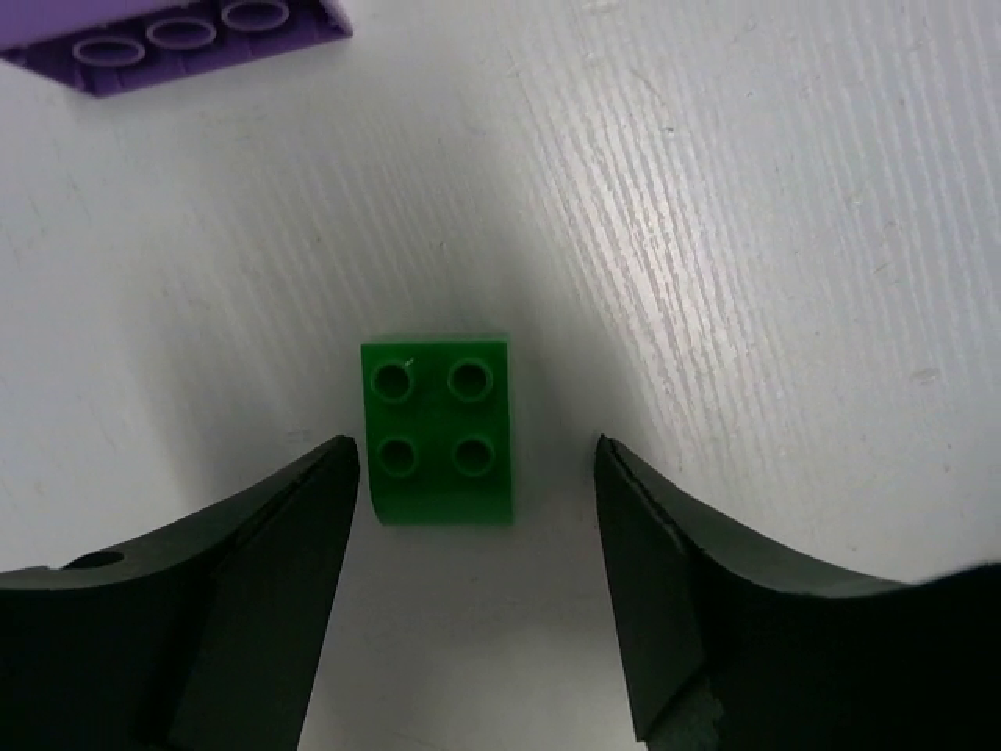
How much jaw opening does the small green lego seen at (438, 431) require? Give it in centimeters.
Roughly 3.1 cm.
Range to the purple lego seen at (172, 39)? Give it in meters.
Roughly 0.123 m.
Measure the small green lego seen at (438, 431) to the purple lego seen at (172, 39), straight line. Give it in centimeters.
Roughly 9.7 cm.
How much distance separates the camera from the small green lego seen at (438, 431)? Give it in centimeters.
Roughly 13.2 cm.
